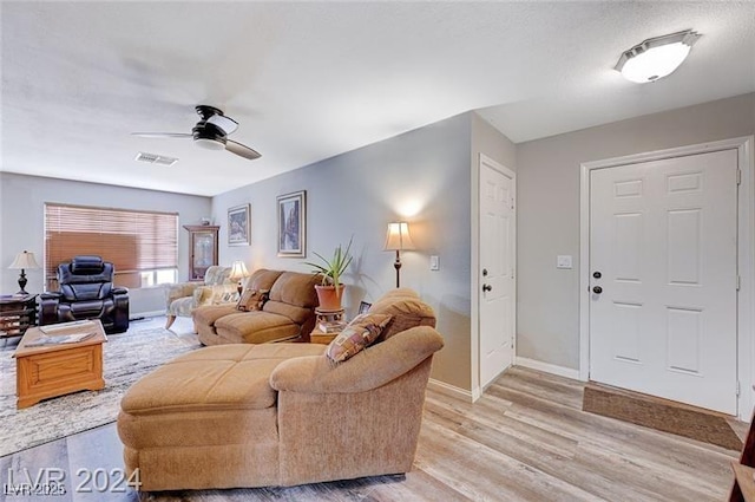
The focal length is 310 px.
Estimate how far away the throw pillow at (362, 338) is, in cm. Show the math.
Edges: (330, 361), (390, 315)
Actual span ~ 38.1 cm
Span in the image = sqrt((390 - 330)**2 + (361 - 315)**2) = 76 px
Depth = focal length * actual span / span in the image = 310 * 38.1 / 76 = 155.4 cm
